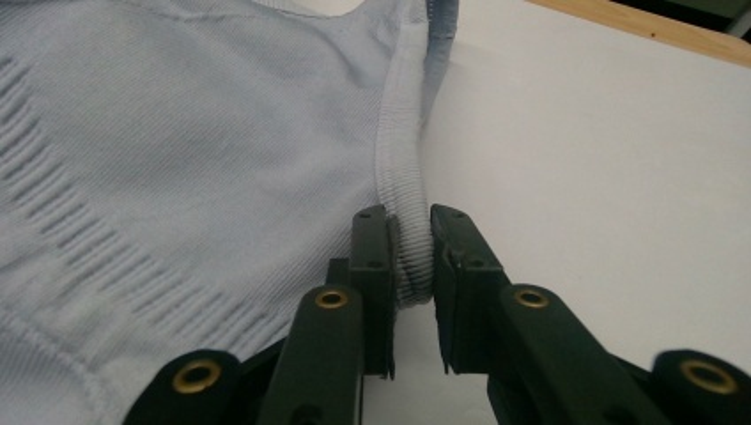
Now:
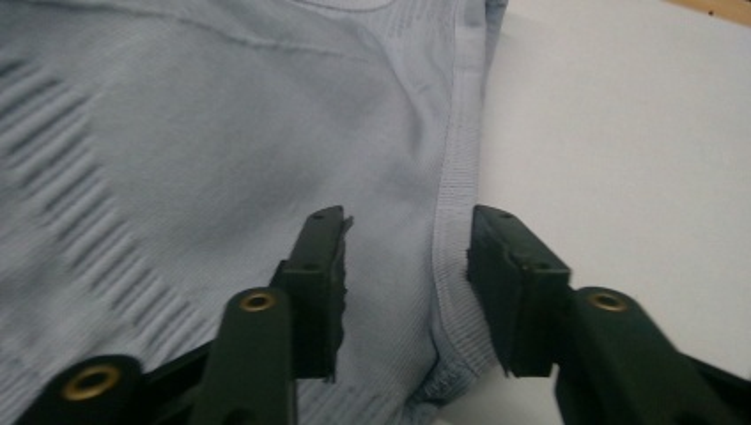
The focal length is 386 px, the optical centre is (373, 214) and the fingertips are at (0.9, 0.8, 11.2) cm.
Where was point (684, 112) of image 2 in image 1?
[625, 122]
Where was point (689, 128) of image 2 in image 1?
[628, 135]
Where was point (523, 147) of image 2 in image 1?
[475, 156]
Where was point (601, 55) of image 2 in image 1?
[547, 75]
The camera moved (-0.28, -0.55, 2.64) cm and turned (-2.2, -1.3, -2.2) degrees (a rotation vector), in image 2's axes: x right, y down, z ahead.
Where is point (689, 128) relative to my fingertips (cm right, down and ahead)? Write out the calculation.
In image 1: (628, 135)
Lens distortion: small
Corrected for the turn = (628, 135) rotated by (2.2, 1.3, 2.2) degrees = (646, 128)
Disparity in x = 646 − 689 = -43 px
Pixels from centre = 646 − 373 = 273 px
Depth = (focal length × move right − pixels from centre × move ahead) ÷ disparity = (386 × (-0.28) − 273 × 2.64) ÷ (-43) = (-108.08 − 720.72) ÷ (-43) = -828.8 ÷ (-43) = 19.3 cm
Right of the camera ≈ 16.0 cm
Down from the camera ≈ -4.3 cm
Offset = (right, down, depth) − fingertips = (16.0, -4.3, 19.3) − (0.9, 0.8, 11.2) = (15.1, -5.1, 8.1) cm
Is that point where the fingertips would close? no
